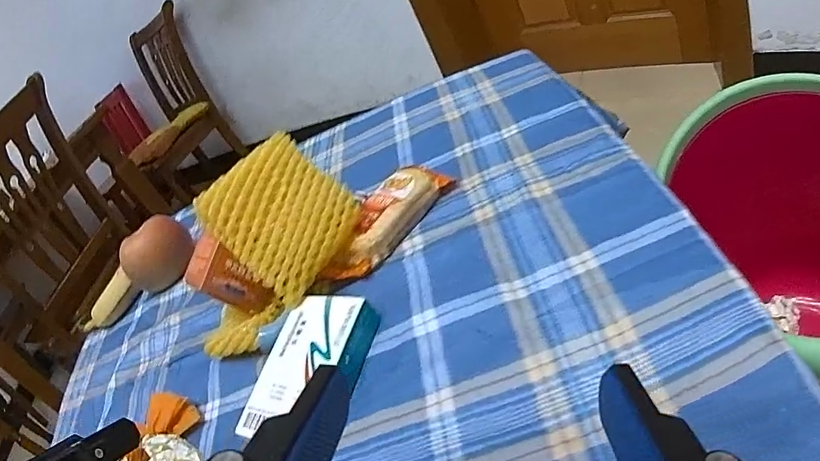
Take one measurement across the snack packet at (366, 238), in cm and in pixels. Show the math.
Physical size ≈ 9.8 cm
Edges: (328, 281), (429, 169)
Size in pixels = √((429 − 328)² + (281 − 169)²) = 151 px
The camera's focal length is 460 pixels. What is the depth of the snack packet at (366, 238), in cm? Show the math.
Depth = focal length × physical size ÷ size in pixels = 460 × 9.8 ÷ 151 = 29.9 cm
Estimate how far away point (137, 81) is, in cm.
171.4
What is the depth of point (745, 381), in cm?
15.3
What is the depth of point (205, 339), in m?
0.29
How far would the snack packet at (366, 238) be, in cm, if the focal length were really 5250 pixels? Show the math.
Depth = focal length × physical size ÷ size in pixels = 5250 × 9.8 ÷ 151 = 340.7 cm
